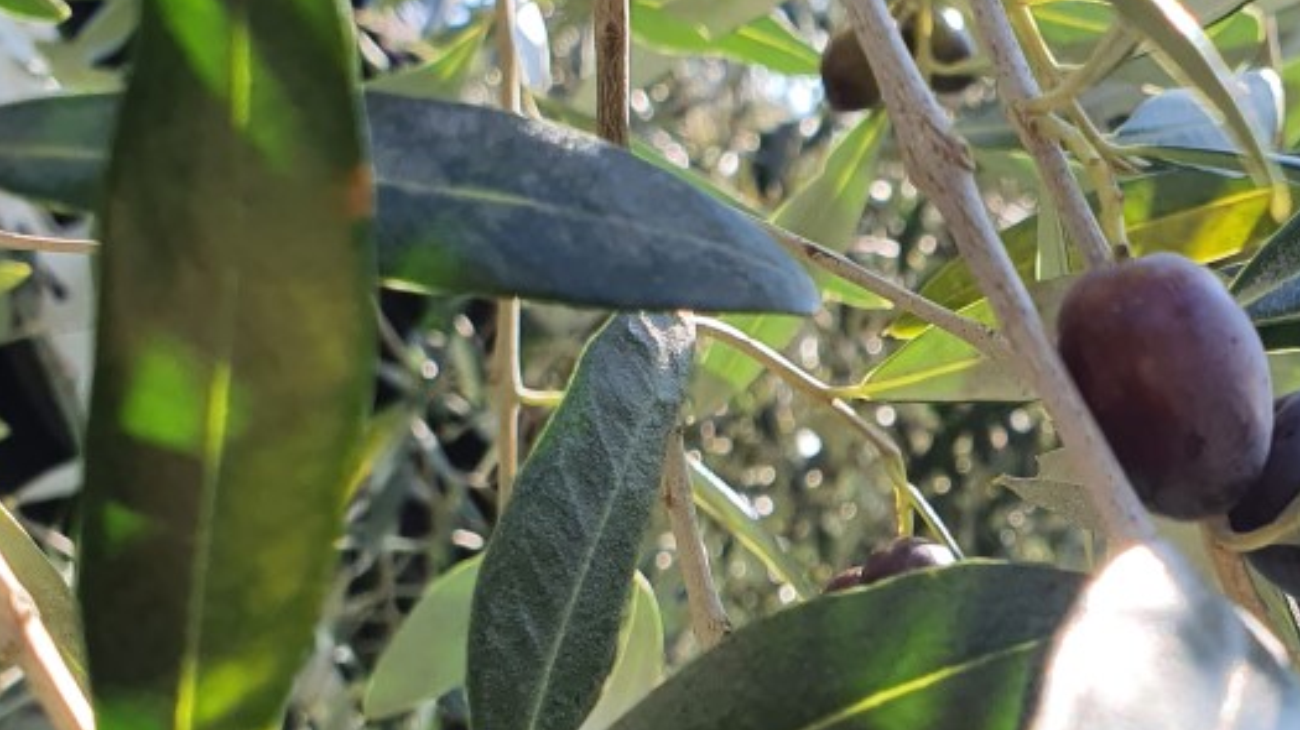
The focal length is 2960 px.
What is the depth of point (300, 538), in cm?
19.2
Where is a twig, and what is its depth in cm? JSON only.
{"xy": [506, 13], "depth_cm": 36.1}
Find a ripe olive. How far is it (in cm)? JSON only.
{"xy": [1172, 379], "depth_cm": 23.4}
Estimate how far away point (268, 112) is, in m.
0.185
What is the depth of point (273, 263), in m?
0.187
